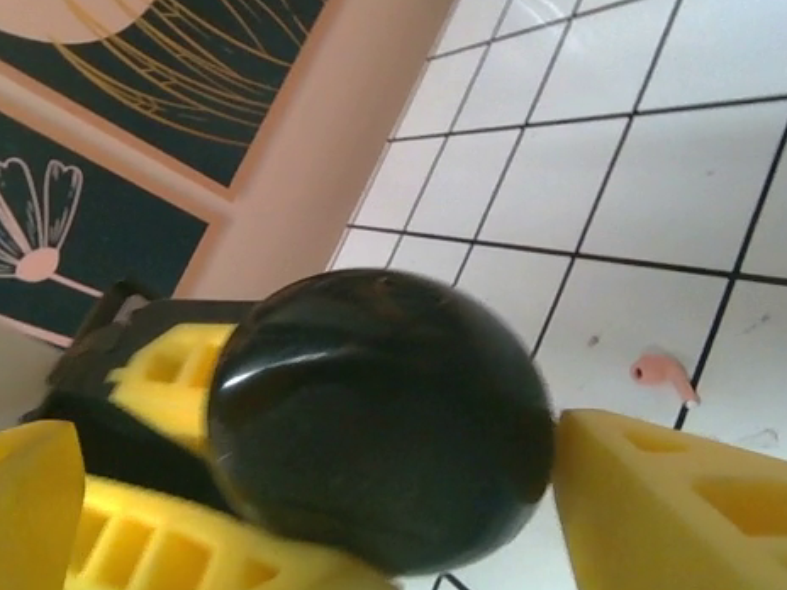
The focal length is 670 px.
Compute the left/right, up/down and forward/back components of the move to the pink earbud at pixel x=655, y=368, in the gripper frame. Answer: right: 17.3 centimeters, down: 14.6 centimeters, forward: 19.0 centimeters
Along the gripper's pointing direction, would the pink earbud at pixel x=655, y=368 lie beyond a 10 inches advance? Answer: nope
